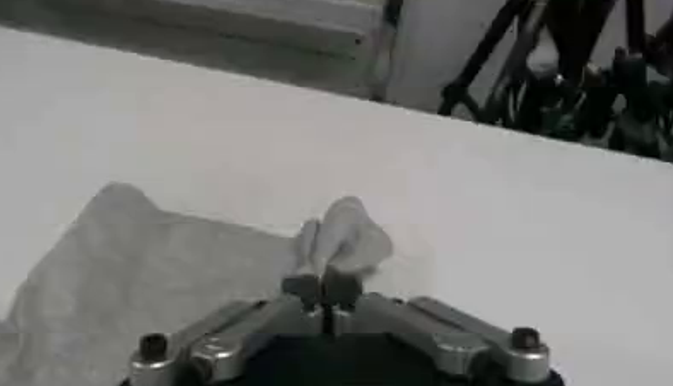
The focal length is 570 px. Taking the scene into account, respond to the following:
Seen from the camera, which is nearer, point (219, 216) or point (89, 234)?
point (89, 234)

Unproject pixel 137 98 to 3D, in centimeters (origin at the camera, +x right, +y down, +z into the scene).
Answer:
(-12.2, -5.8, 33.9)

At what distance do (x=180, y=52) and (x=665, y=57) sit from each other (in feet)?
2.86

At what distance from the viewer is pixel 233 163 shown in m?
0.30

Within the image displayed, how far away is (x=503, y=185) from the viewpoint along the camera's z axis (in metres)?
0.31

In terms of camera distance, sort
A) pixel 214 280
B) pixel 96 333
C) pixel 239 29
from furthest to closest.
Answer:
pixel 239 29 > pixel 214 280 > pixel 96 333

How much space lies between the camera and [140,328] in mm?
208

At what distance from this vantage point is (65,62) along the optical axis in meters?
0.36

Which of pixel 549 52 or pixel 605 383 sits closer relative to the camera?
pixel 605 383

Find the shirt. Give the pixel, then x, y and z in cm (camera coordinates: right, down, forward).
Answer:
(96,294), at (-9.2, 3.9, 21.4)

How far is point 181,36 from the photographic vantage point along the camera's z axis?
114.1cm

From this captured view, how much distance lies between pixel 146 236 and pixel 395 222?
0.379 feet

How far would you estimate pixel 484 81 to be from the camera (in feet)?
3.61

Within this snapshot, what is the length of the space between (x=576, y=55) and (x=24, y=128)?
2.148 feet

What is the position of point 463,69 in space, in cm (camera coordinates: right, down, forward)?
(24.3, -23.8, 108.9)

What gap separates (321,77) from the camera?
3.718 ft

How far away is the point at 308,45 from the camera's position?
1104 mm

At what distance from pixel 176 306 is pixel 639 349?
0.18 m
